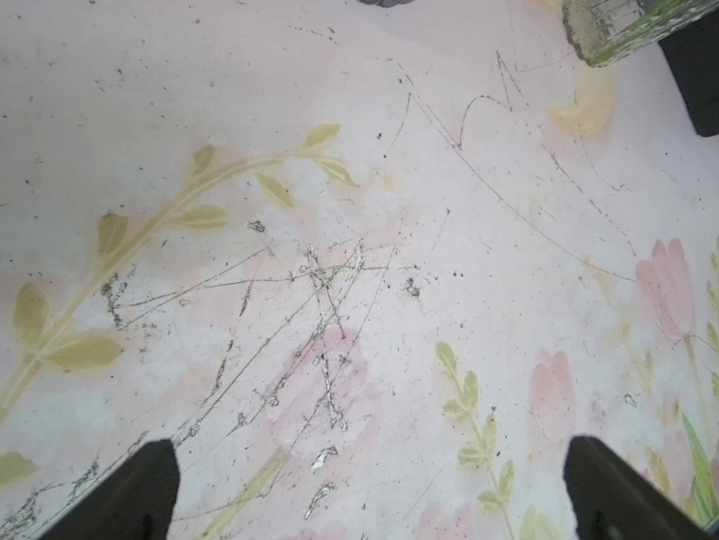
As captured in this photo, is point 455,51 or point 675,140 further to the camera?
point 675,140

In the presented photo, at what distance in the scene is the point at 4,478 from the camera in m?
0.187

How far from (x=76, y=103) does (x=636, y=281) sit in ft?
1.537

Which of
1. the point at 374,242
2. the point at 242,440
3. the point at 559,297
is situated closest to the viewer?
the point at 242,440

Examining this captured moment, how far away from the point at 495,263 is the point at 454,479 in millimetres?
145

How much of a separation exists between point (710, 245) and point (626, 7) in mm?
296

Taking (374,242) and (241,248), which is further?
(374,242)

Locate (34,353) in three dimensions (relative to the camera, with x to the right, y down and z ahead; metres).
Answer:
(-0.144, 0.033, 0.193)

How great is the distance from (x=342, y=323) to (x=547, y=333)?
183mm

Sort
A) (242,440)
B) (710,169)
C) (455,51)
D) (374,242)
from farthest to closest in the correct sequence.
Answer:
(710,169) → (455,51) → (374,242) → (242,440)

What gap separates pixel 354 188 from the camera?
271mm

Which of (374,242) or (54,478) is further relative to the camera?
(374,242)

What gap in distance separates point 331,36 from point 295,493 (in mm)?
262

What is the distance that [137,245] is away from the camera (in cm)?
21.3

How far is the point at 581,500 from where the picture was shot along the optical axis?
9.5cm

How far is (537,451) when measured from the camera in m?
0.327

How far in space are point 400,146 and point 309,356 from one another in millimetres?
146

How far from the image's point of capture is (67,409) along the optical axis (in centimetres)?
19.8

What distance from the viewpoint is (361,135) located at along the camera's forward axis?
0.903ft

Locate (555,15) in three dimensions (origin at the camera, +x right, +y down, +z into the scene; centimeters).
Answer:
(19.3, -23.4, 38.3)

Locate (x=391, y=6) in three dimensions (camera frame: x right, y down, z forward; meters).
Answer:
(0.023, -0.180, 0.287)

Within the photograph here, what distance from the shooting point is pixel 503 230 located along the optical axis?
0.329 metres

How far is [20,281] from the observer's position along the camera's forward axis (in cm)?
19.2
